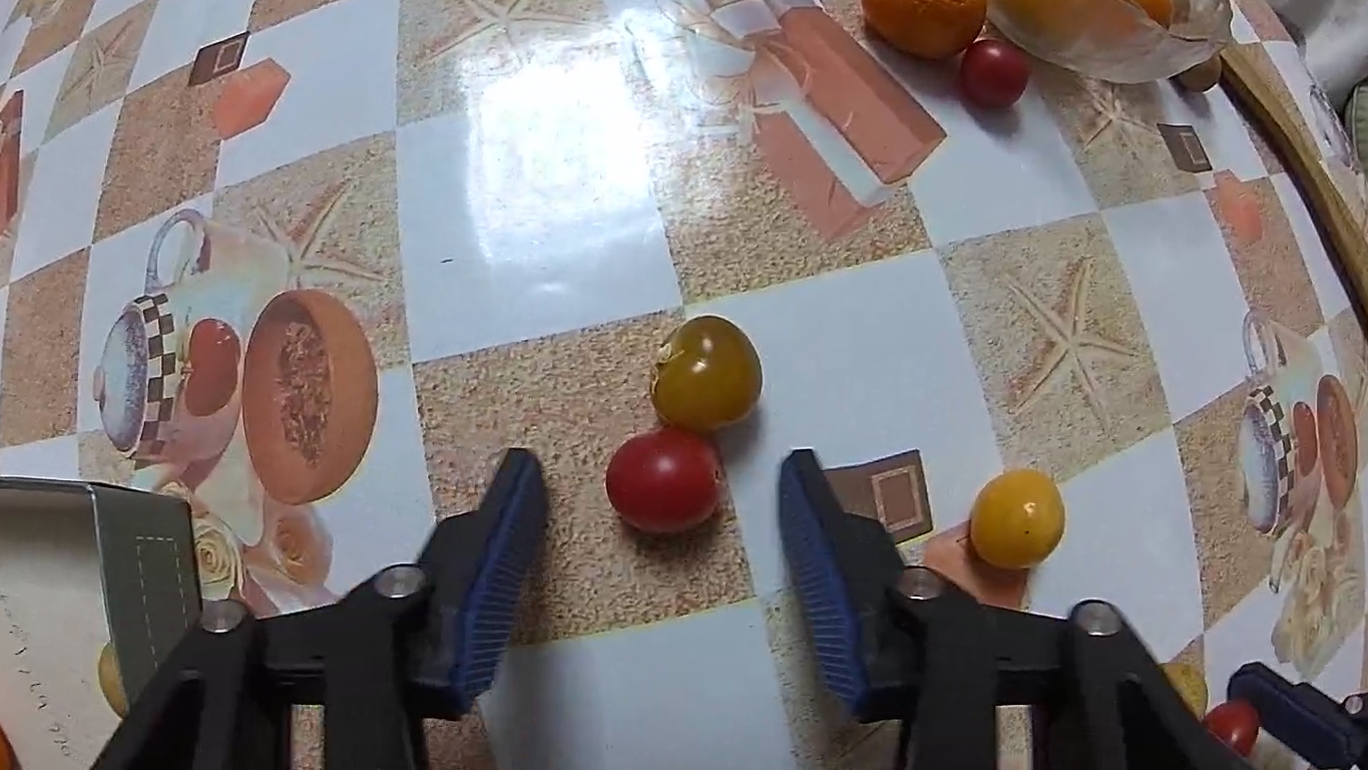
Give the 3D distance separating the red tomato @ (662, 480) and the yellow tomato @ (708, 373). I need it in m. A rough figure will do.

Roughly 0.02 m

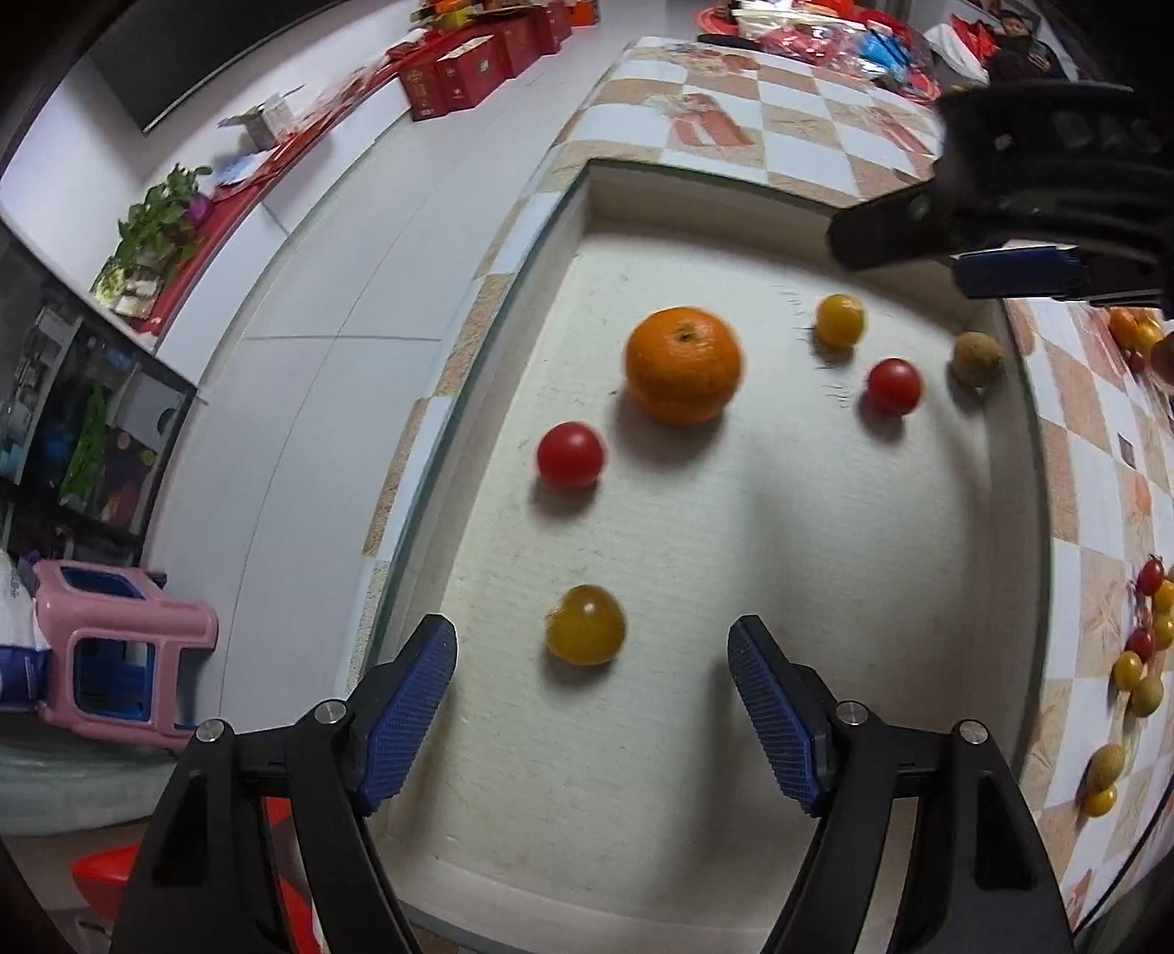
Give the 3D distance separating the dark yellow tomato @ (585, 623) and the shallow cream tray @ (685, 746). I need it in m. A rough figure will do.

Roughly 0.05 m

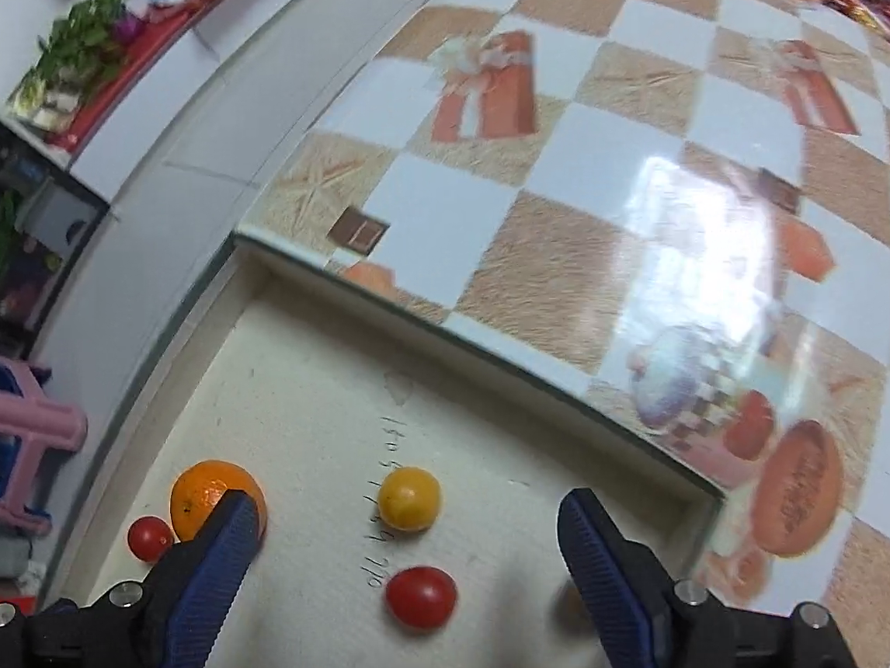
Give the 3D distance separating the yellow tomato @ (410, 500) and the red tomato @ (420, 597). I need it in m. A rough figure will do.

Roughly 0.03 m

